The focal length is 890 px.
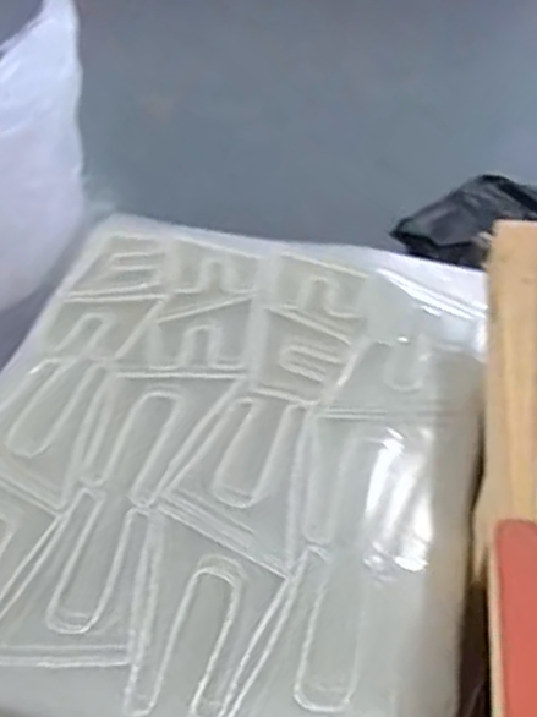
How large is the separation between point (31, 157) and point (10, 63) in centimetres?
11.5

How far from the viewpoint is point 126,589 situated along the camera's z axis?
68.5cm

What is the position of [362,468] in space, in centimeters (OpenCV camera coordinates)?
(7.9, 9.3, 76.3)

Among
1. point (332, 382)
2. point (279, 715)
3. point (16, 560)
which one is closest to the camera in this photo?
point (279, 715)

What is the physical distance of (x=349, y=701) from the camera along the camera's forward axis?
2.064 feet

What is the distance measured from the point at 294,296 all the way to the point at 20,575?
0.393m

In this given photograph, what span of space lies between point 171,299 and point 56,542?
0.981 feet

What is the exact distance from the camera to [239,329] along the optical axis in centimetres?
87.9

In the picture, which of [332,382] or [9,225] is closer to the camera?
[332,382]

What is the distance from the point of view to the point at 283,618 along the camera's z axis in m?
0.670

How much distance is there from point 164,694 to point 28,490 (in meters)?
0.212

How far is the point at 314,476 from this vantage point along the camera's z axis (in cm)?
75.4

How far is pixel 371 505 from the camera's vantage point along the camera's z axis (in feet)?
2.416

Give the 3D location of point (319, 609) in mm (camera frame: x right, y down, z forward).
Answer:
(38, 189, 676)

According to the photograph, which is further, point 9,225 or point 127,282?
point 9,225

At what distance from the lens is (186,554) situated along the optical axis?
2.316 feet

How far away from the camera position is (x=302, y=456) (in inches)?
30.29

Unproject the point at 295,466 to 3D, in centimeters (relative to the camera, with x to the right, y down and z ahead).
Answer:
(2.2, 9.2, 76.1)

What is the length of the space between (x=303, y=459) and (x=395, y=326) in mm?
188

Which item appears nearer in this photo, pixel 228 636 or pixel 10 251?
pixel 228 636

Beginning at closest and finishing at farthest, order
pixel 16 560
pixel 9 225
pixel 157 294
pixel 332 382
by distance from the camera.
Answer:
pixel 16 560
pixel 332 382
pixel 157 294
pixel 9 225

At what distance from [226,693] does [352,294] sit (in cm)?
43.3

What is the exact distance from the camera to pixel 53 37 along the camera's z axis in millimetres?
1027
